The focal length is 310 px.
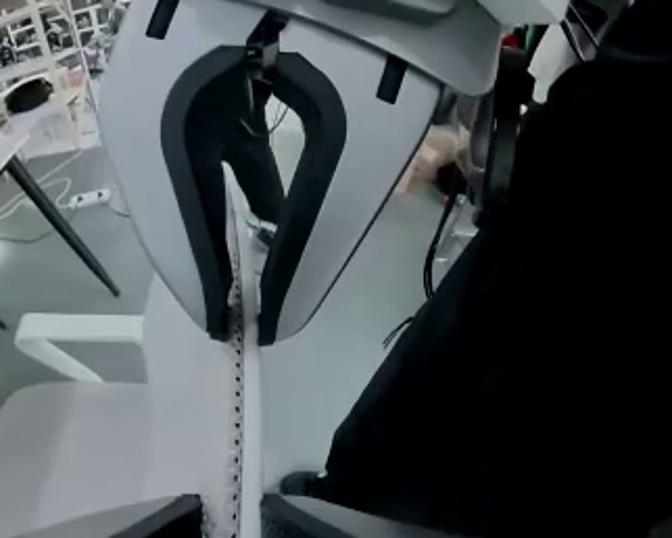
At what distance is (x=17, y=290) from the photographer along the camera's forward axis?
100.0 centimetres

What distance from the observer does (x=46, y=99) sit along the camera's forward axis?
1.912 metres

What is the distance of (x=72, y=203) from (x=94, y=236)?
449 mm

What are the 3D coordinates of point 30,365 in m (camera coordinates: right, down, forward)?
(-1.167, 0.334, 0.798)

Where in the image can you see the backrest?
(232,428)

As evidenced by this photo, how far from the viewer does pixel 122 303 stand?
1090 millimetres

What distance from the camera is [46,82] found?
1890 millimetres

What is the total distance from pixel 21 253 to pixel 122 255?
64.8 cm

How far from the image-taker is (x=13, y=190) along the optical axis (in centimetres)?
156.0

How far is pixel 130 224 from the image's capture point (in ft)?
4.791

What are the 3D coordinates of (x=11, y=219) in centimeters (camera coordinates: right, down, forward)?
(-197.4, -45.0, 133.8)

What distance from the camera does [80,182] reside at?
5.558ft

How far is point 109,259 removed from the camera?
125.3 cm
